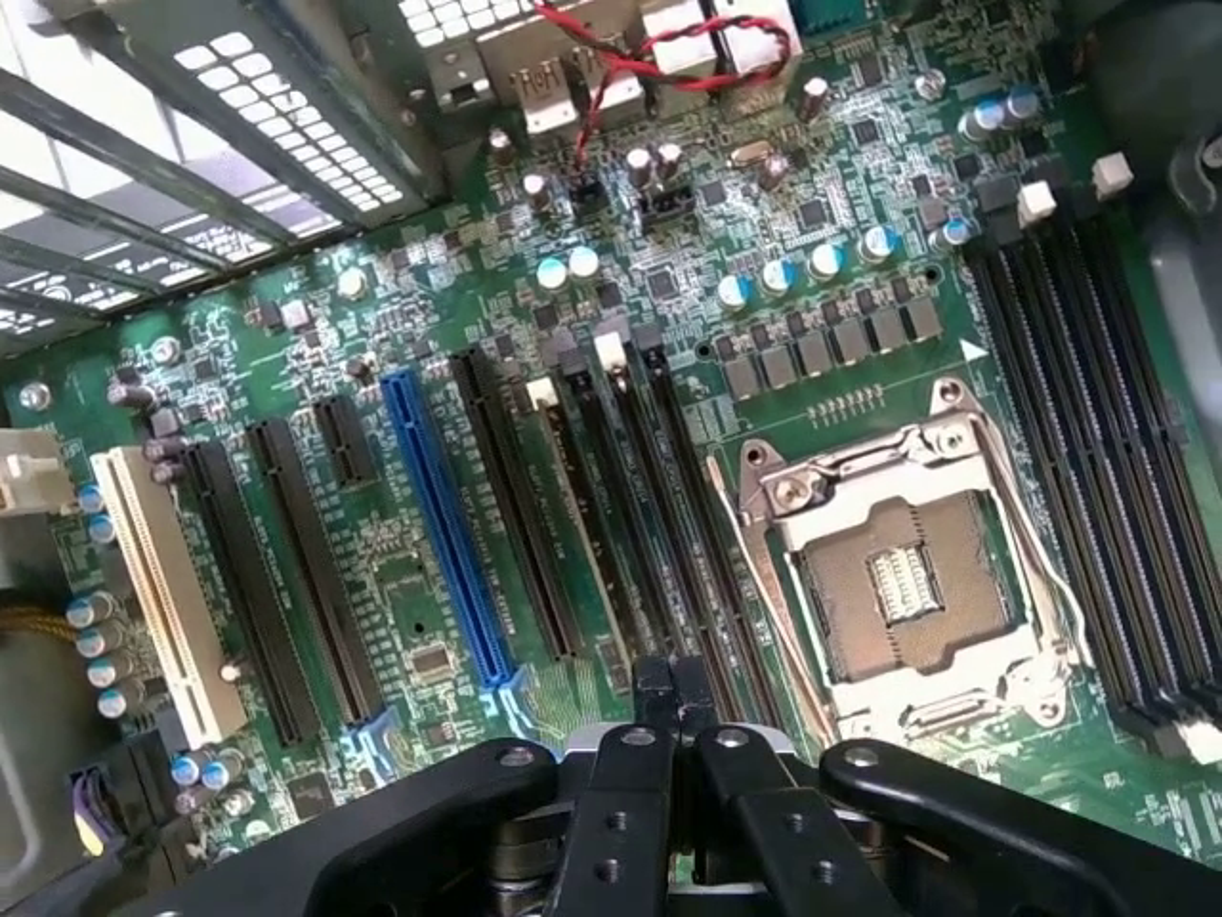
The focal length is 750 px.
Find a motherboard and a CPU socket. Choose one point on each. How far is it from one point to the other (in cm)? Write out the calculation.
Motherboard: at (438, 633), depth ≈ 21.7 cm
CPU socket: at (919, 593), depth ≈ 20.9 cm
Gap in the image plane ≈ 13.7 cm
Depth gap = 21.7 − 20.9 = 0.8 cm
Distance = √(gap in the image plane² + depth gap²) = √(13.7² + 0.8²) = 13.7 cm
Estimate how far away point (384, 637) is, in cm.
21.7
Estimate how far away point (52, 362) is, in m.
0.217
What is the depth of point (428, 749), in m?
0.218
